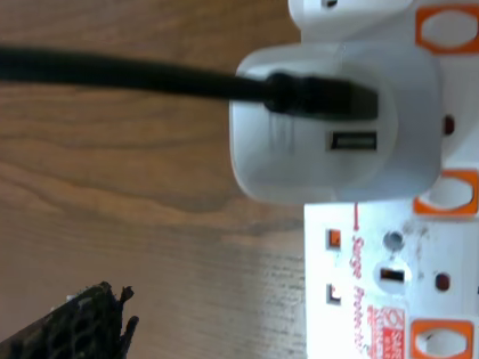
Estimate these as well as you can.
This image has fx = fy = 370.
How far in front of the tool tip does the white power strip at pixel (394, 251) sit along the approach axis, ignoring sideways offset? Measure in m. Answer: 0.037 metres
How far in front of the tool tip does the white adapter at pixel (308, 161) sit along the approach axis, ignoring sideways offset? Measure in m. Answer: 0.028 metres
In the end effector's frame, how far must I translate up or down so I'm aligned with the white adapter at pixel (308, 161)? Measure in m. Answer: up: 0.028 metres
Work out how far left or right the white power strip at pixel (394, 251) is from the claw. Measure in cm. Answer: right: 3.7 centimetres
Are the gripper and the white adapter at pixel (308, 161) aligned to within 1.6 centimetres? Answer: no
